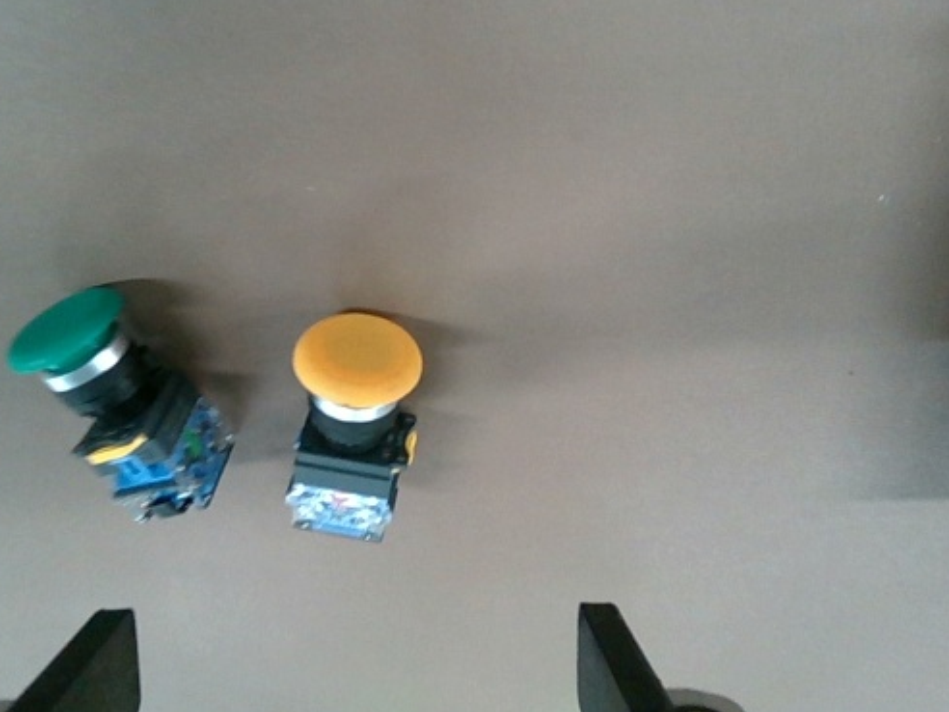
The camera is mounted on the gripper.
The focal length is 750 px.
How far to the side of the end effector does the yellow button seen at (353, 419) lie (millimeters)? 7 millimetres left.
How much left-right adjustment before the fingers are lined up with the green button seen at (114, 400) (millimeters)? 85 millimetres left.
How far ahead along the tool axis is the yellow button seen at (353, 419) from the TCP (millimeters)? 68 millimetres.
What forward distance along the approach axis separates the fingertips from the green button seen at (114, 400) (millimeters)? 79 millimetres.
